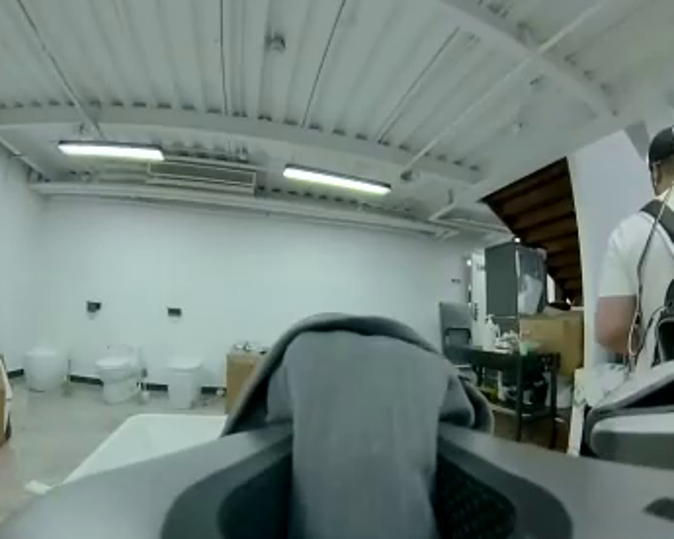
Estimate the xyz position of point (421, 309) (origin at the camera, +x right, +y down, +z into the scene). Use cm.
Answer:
(132.8, 63.4, 453.2)

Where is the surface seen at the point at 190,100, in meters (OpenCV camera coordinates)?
(-1.296, -1.484, 2.290)

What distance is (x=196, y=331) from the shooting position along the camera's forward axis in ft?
11.843

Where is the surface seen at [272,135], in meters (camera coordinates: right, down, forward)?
(-0.600, -1.232, 2.587)

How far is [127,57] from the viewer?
5.655 feet

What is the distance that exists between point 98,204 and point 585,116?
5483mm

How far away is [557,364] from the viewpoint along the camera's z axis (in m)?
1.986

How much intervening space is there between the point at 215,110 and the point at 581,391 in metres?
3.573

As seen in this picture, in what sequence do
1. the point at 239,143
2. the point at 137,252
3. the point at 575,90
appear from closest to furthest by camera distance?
the point at 575,90 → the point at 239,143 → the point at 137,252

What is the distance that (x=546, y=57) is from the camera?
4.538 ft

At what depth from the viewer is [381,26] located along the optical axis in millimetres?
1562

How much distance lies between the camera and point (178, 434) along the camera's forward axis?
4.133 feet

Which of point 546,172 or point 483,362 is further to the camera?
point 546,172

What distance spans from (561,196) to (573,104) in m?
1.228

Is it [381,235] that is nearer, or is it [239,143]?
[239,143]

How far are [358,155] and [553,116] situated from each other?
184.4 centimetres

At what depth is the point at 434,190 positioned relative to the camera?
3799mm

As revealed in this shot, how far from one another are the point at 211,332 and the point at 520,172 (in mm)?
4081

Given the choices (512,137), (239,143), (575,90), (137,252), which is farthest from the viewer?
(137,252)

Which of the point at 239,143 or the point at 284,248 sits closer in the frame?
the point at 239,143

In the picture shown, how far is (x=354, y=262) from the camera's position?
14.183 feet

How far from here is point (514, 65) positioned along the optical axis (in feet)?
5.435

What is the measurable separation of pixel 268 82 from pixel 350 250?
2630 mm
